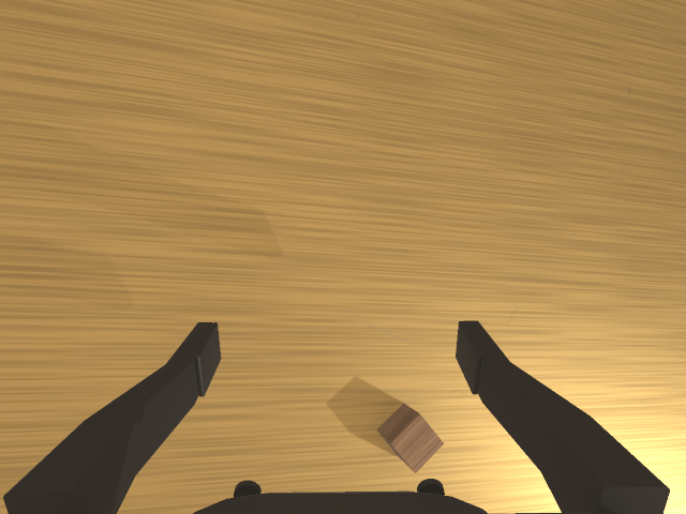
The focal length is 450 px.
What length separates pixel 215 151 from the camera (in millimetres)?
197

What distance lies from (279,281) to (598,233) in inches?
7.04

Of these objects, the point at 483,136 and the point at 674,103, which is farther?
the point at 674,103

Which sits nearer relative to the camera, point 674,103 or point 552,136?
point 552,136

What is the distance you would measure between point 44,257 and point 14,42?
0.086 m

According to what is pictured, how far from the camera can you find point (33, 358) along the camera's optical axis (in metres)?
0.175

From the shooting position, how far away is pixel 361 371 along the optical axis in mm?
209

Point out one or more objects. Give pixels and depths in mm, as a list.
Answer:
- cube [409, 437]: 195 mm

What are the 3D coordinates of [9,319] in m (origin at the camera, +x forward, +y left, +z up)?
(0.173, 0.129, -0.024)

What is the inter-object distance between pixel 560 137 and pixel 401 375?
0.509 feet

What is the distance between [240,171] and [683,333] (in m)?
0.265

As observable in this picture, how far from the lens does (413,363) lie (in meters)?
0.216

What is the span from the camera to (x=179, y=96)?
19.4 centimetres

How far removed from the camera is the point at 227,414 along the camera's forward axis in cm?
19.3

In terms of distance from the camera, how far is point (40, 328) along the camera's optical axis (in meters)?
0.176

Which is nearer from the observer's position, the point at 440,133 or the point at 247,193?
the point at 247,193

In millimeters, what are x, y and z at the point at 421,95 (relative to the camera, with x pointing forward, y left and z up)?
(225, -39, 81)

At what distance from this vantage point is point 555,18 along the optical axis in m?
0.249
